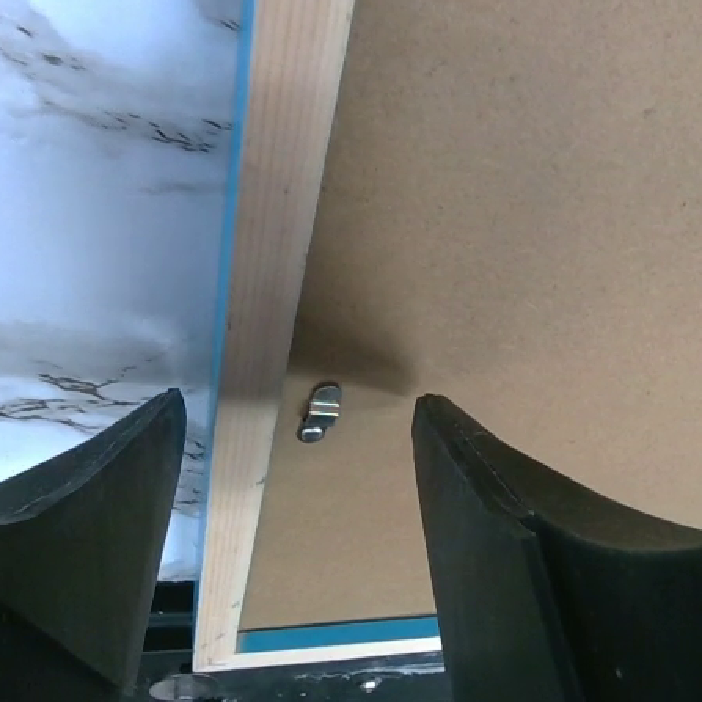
Prompt: What's the camera depth reading for the metal clip at x=322, y=404? In centimeters, please. Use a full sentence.
Response: The metal clip at x=322, y=404 has a depth from the camera of 17.0 centimetres.

Prompt: How much space is there between your fingertips and the blue strip at x=302, y=638? In centimeters, please. Use a full sentence.
Response: The gap between the jaw tips and the blue strip at x=302, y=638 is about 16.5 centimetres.

Prompt: How much left-right adjustment before the fingers are lined up with the metal clip at x=322, y=404? In centimeters, please. Use a full sentence.
Response: The lateral move that lines the hand up with the metal clip at x=322, y=404 is 0.5 centimetres right.

